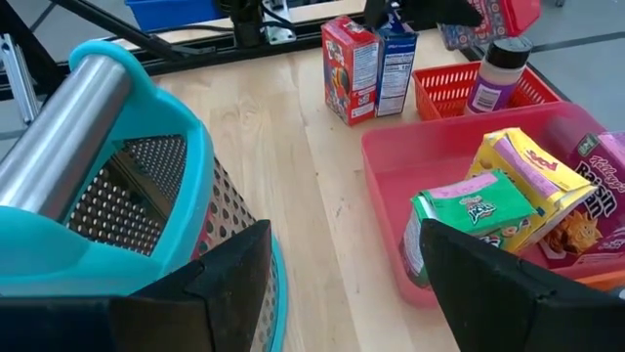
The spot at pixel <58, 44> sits two thousand three hundred forty-three millimetres from the camera.
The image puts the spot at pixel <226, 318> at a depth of sixty-eight millimetres.
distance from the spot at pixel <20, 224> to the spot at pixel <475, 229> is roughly two hundred thirty-one millimetres
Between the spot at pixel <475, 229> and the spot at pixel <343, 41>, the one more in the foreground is the spot at pixel <475, 229>.
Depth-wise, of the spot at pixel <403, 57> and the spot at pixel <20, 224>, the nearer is the spot at pixel <20, 224>.
